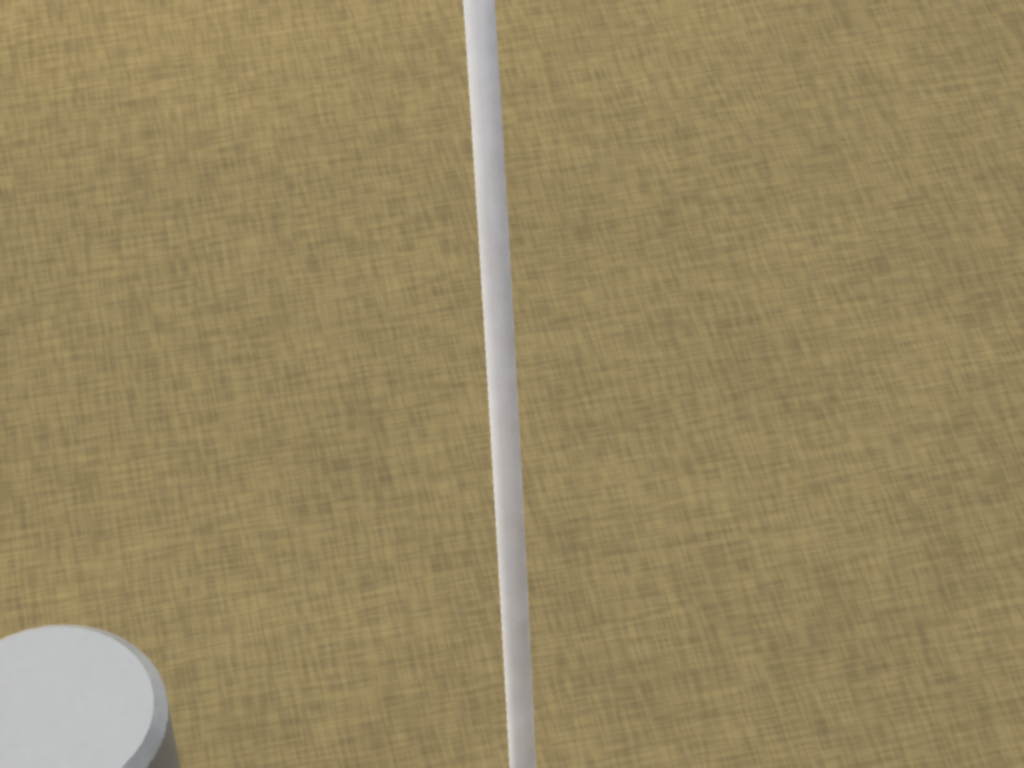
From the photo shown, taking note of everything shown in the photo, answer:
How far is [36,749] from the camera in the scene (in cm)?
92.4

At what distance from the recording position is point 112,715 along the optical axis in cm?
93.2

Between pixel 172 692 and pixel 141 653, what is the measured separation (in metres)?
0.124

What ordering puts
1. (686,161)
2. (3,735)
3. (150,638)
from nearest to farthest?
(3,735) < (150,638) < (686,161)

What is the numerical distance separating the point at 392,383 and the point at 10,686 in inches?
10.71

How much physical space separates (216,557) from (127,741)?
0.637 ft

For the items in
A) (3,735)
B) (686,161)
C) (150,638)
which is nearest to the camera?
(3,735)

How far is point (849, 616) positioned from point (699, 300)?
167mm

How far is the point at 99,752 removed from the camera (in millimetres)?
922

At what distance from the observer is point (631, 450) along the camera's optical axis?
114.2 cm

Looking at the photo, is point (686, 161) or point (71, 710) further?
point (686, 161)

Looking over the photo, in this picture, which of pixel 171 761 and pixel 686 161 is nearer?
pixel 171 761

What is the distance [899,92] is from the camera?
1.272 m

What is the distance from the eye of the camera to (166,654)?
108.4 cm

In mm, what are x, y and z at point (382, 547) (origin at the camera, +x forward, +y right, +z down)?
(1114, -49, 61)

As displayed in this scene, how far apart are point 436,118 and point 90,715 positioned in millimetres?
414

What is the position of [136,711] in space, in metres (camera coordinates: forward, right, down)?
(0.932, -0.118, 0.103)

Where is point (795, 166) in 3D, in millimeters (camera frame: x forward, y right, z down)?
(1244, 119, -91)

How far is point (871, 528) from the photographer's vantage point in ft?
3.653

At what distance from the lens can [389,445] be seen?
1.148m

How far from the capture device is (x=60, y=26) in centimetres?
131.6

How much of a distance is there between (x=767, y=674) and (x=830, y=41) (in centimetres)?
34.2
